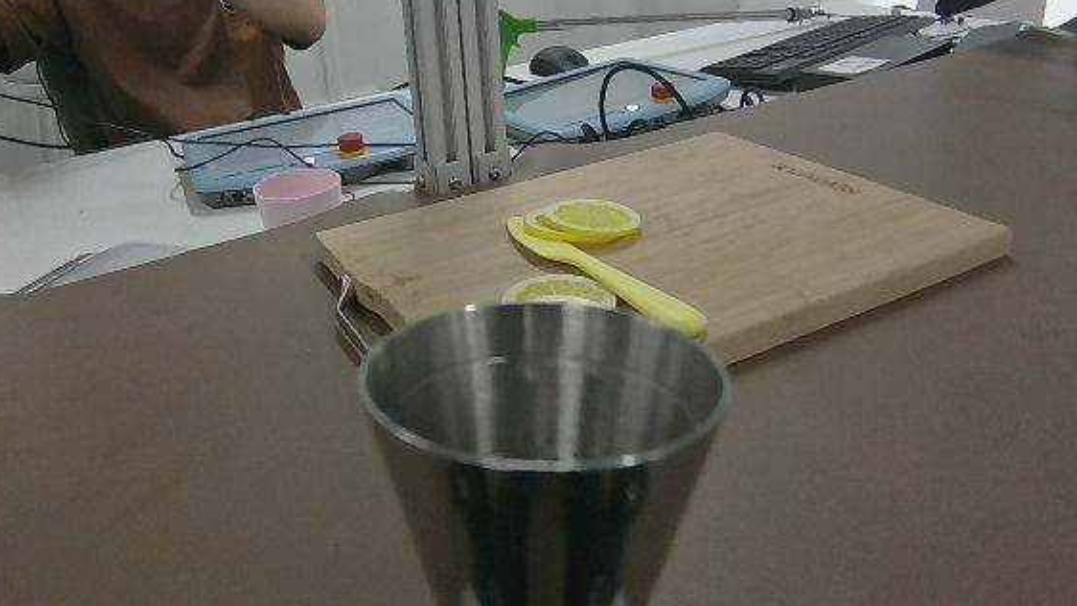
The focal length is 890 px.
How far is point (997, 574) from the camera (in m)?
0.292
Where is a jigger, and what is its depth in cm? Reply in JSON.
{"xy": [547, 430], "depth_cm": 13.8}
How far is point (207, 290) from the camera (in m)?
0.539
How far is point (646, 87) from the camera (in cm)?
116.6
